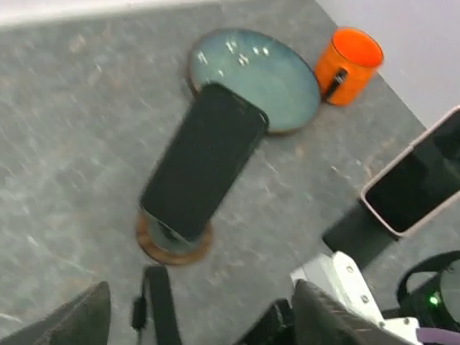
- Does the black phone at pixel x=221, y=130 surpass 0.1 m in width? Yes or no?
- No
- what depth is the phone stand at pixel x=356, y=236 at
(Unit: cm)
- About 58.8 cm
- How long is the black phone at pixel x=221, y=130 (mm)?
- About 148 mm
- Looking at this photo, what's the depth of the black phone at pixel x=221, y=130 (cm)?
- About 41.7 cm
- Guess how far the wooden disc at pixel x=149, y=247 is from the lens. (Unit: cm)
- About 50.4 cm
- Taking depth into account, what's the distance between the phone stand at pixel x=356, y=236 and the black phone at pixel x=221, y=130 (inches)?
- About 10.7 in
